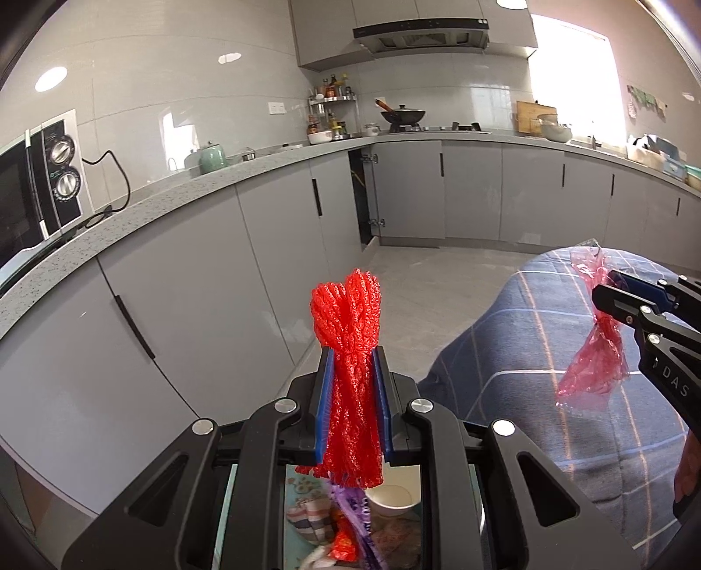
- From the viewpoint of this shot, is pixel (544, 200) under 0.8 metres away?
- no
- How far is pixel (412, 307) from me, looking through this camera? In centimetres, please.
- 130.5 centimetres
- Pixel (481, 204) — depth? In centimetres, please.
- 153.0 centimetres
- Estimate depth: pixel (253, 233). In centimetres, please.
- 69.3 centimetres
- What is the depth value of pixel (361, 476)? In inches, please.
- 3.7 inches
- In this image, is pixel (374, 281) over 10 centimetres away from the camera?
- yes
